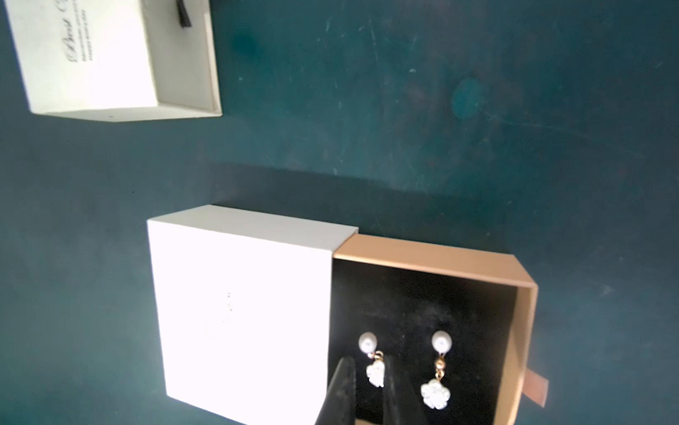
Straight-line distance, the drawer at pixel (431,256) to the spot at pixel (615,296): 3.2 inches.
From the viewpoint of this photo, the drawer at pixel (431,256) is 4.6 inches away.
The front-to-back separation from the spot at pixel (265,250) back to the spot at pixel (117,223) is 3.2 inches.
